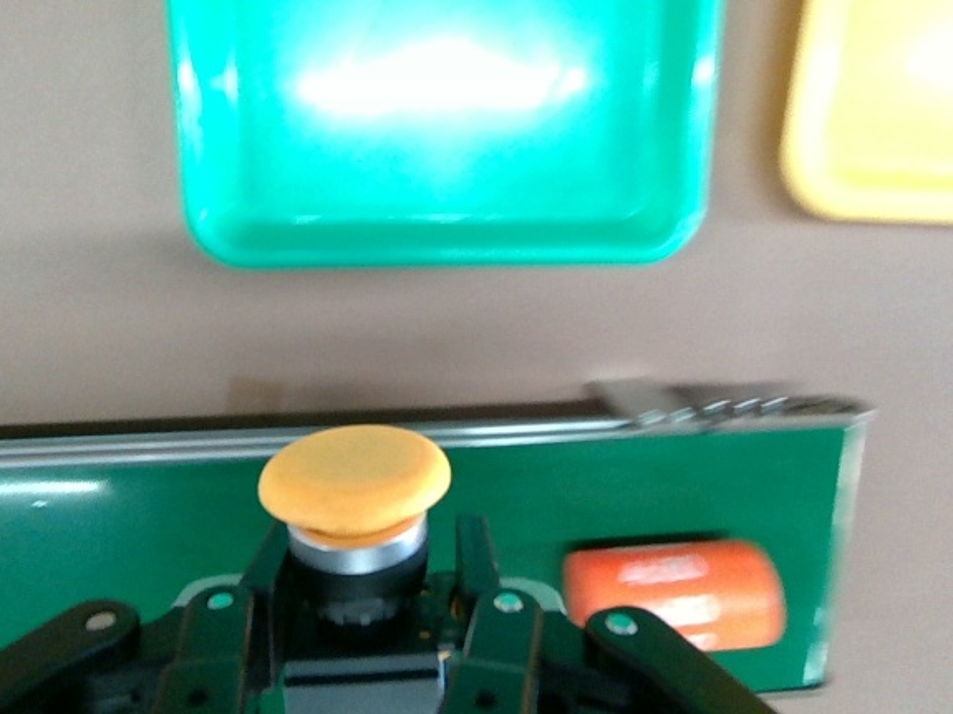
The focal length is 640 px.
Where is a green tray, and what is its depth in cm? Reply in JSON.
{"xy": [441, 85], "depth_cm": 31.8}
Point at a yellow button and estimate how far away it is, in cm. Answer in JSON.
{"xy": [355, 491], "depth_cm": 12.6}
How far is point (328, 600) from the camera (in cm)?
12.7
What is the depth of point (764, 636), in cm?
30.5
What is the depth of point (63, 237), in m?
0.327
